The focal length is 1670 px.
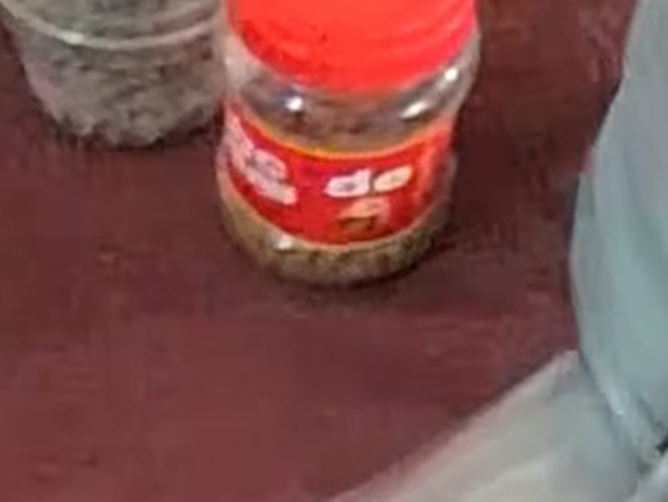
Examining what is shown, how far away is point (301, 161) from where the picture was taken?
0.60 metres

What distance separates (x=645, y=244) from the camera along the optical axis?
0.56 m

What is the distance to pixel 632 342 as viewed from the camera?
562 mm

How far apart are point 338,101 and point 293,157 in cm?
3.2

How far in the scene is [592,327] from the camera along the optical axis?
57.9 cm

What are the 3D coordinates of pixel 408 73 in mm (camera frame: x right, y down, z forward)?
(25, -60, 564)

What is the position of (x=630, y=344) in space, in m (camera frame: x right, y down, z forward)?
(0.099, 0.031, 0.562)

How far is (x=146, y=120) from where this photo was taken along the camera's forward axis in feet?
2.20

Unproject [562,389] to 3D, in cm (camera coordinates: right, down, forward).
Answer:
(8.3, 5.0, 61.4)

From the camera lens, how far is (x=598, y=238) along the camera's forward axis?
0.58 m

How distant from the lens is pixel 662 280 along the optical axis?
556 mm

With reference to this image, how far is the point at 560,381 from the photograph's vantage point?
24.30 inches

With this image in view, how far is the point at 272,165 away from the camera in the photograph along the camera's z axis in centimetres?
61.2
